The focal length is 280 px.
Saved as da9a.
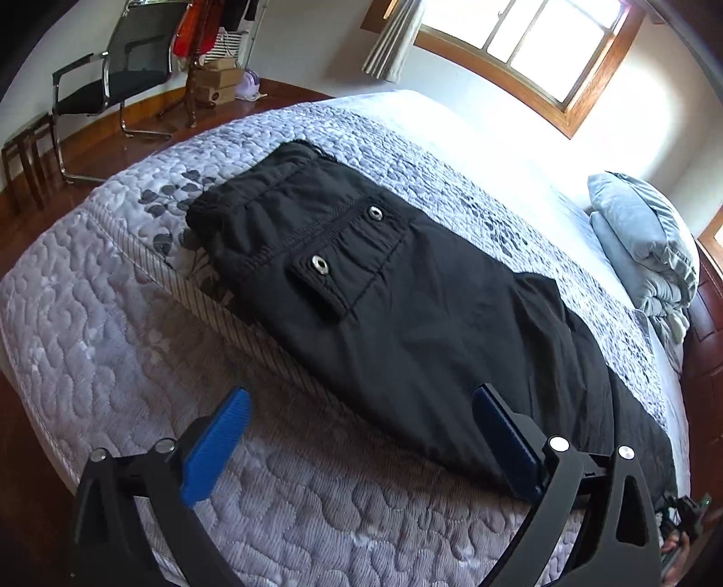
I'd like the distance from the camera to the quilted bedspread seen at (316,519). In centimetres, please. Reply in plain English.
The quilted bedspread seen at (316,519) sits about 12.5 centimeters away.

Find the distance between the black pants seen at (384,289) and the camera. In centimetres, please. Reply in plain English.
Looks like 17.9 centimeters.

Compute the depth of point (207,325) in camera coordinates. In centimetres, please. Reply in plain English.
16.8 centimeters or so.

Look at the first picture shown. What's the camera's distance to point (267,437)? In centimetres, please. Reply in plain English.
I'd estimate 14.6 centimeters.

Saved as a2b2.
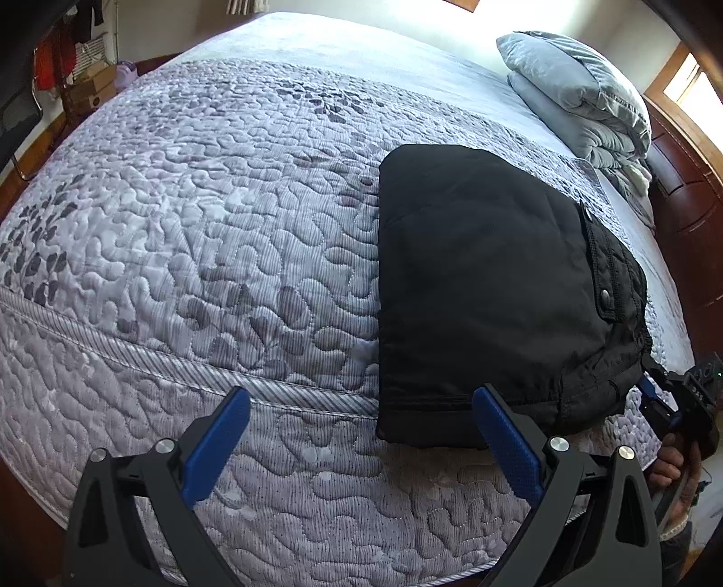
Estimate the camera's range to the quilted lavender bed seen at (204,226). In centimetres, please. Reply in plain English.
19.3 centimeters from the camera.

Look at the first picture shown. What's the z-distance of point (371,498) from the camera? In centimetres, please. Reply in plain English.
Around 14.4 centimeters.

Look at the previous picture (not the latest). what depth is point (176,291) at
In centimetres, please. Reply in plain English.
16.9 centimeters from the camera.

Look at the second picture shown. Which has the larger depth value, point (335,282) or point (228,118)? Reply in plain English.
Point (228,118) is more distant.

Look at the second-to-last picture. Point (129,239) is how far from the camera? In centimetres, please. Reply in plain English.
Point (129,239) sits about 16.9 centimeters away.

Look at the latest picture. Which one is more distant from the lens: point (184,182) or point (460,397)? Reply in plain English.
Point (184,182) is further away.

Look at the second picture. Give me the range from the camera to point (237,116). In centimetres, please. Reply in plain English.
About 27.5 centimeters.

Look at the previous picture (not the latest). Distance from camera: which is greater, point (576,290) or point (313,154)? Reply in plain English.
My answer is point (576,290).

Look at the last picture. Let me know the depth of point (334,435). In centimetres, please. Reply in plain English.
Roughly 16.5 centimeters from the viewpoint.

